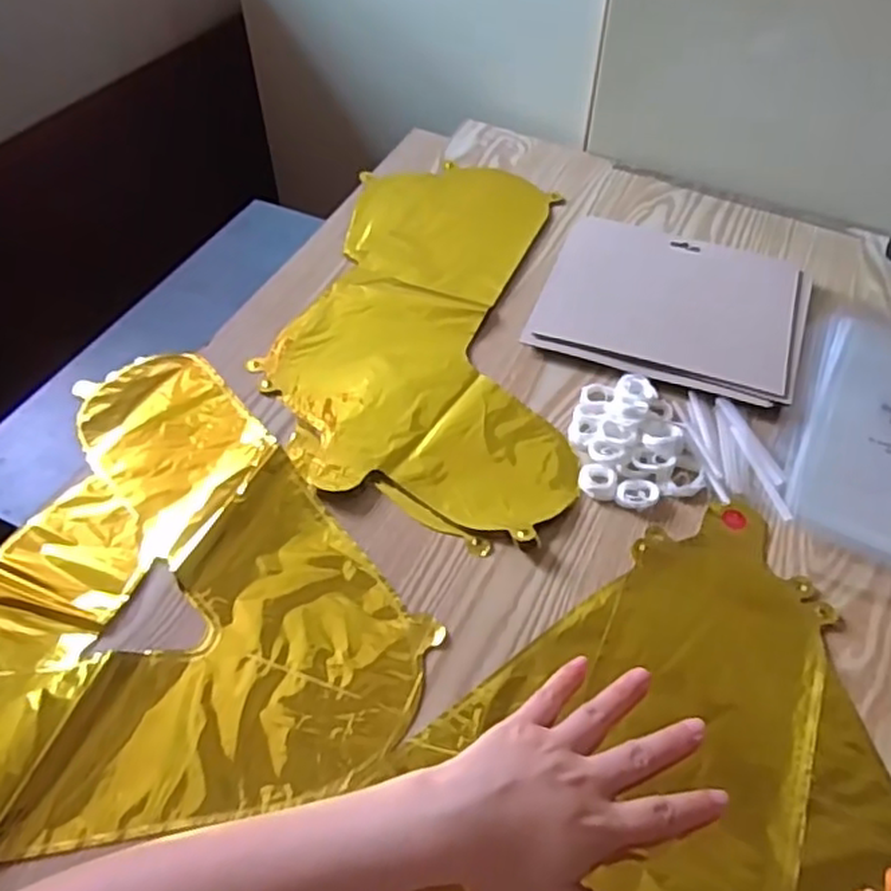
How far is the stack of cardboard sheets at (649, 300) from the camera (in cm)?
62.4
